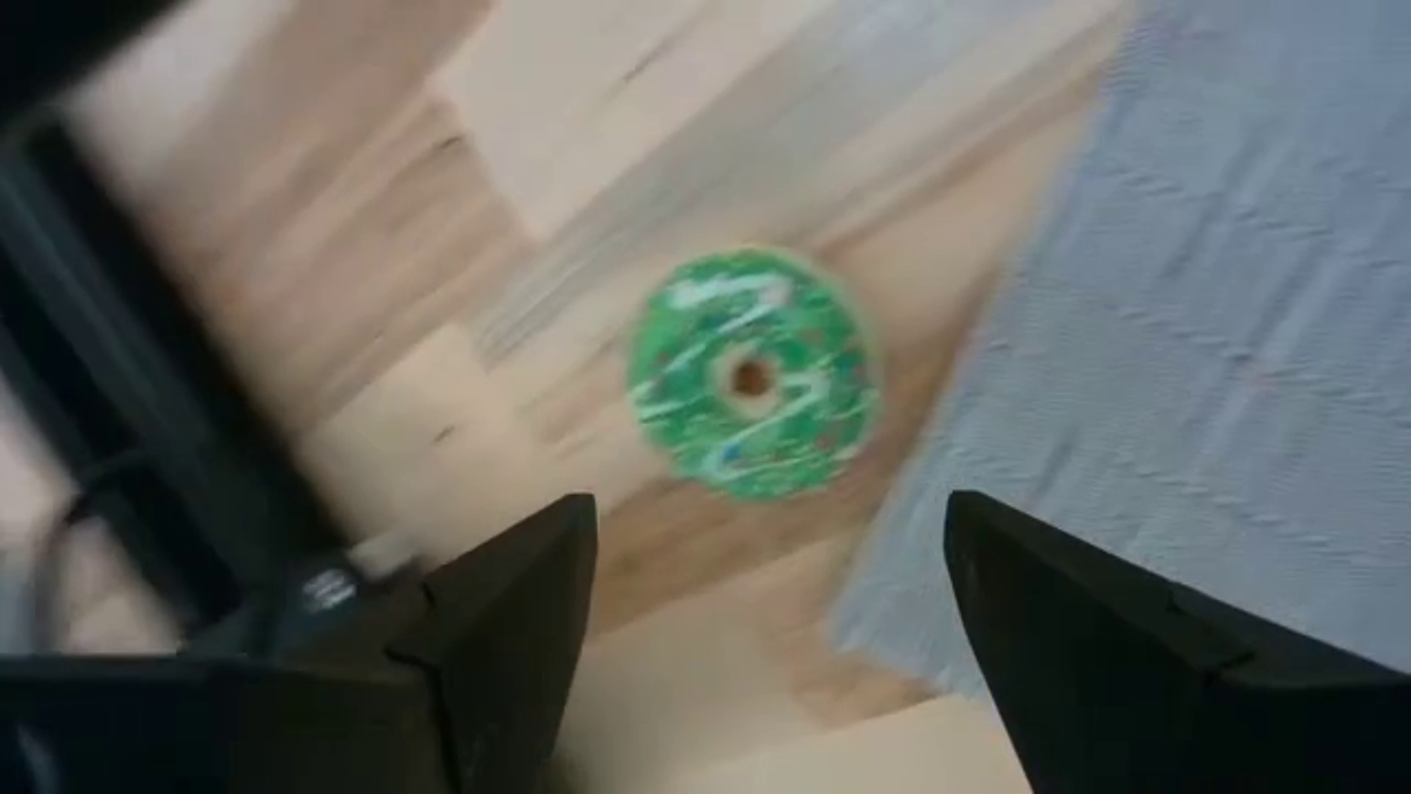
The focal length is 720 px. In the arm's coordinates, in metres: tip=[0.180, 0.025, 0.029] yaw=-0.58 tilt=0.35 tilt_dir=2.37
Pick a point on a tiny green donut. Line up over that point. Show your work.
Tiny green donut: at (752, 365)
Going straight down, the gripper lands at: (820, 457)
Gap right in the image ≈ -0.014 m
Gap up in the image ≈ 0.018 m
Image right, in the arm's axes = (cos(yaw), sin(yaw)) = (cos(-0.58), sin(-0.58)) = (0.836, -0.548)
Image up, in the arm's axes = (-sin(yaw), cos(yaw)) = (0.548, 0.836)
Move = gap right * image right + gap up * image up = -0.014 * (0.836, -0.548) + 0.018 * (0.548, 0.836) = (-0.002, 0.023) m
New position = tip + move = (0.180, 0.025) + (-0.002, 0.023) = (0.178, 0.048) m
Distance to move = sqrt((-0.002)^2 + 0.023^2) = 0.023 m
Already lined up (within 0.02 m)? 0.023 >= 0.02, so no
